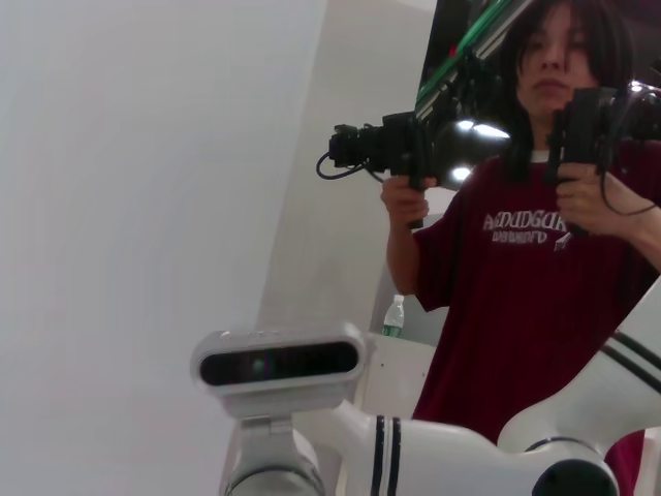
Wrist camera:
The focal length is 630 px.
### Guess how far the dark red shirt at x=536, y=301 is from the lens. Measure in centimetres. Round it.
Roughly 100 cm from the viewpoint.

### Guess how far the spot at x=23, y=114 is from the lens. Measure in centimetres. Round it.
Roughly 75 cm from the viewpoint.

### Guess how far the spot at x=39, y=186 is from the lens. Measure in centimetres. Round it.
Roughly 75 cm from the viewpoint.

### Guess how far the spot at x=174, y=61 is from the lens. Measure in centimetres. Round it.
Roughly 80 cm from the viewpoint.

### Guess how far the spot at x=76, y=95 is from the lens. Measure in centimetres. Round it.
Roughly 77 cm from the viewpoint.

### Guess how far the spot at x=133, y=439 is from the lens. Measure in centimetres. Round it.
Roughly 77 cm from the viewpoint.

